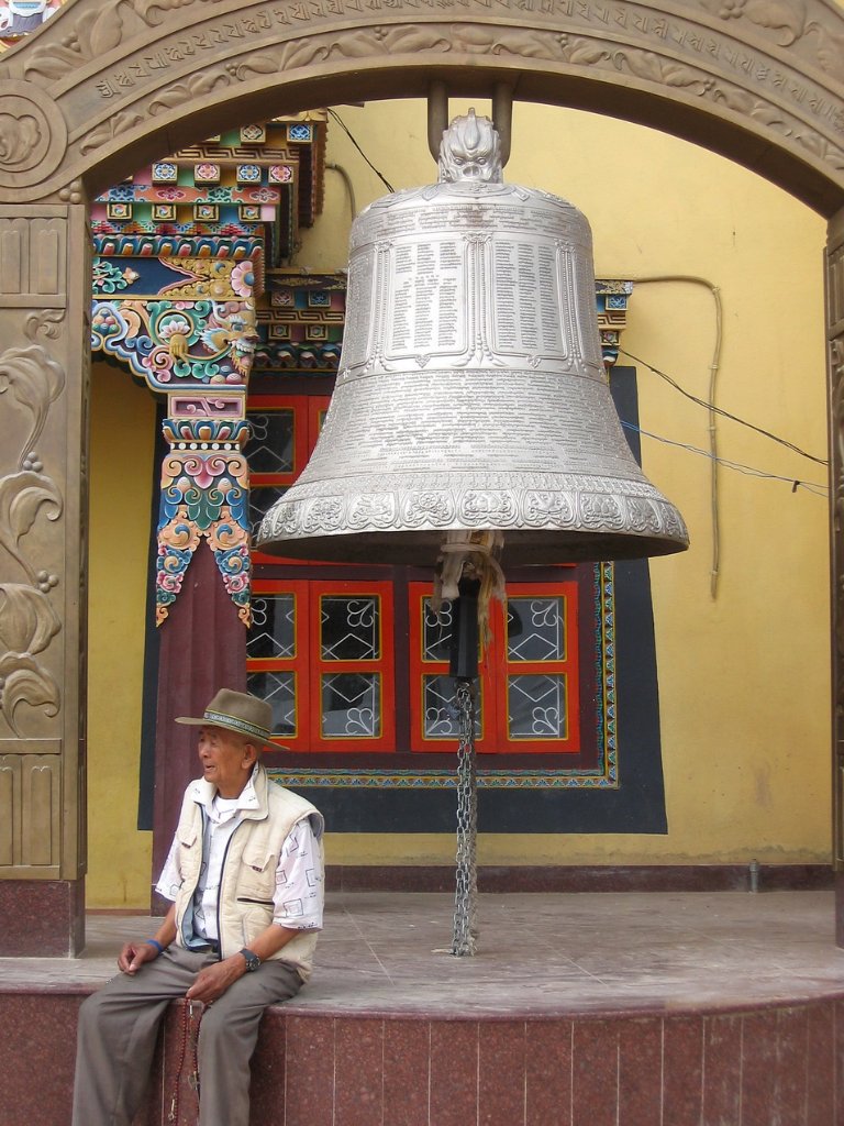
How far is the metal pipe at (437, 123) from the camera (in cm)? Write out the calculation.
Edges: (436, 82), (436, 164)
Physical size ~ 26.7 cm
Size in pixels = 164 - 82 = 82 px
Focal length ~ 1650 px
Depth = focal length * physical size / size in pixels = 1650 * 26.7 / 82 = 537.3 cm
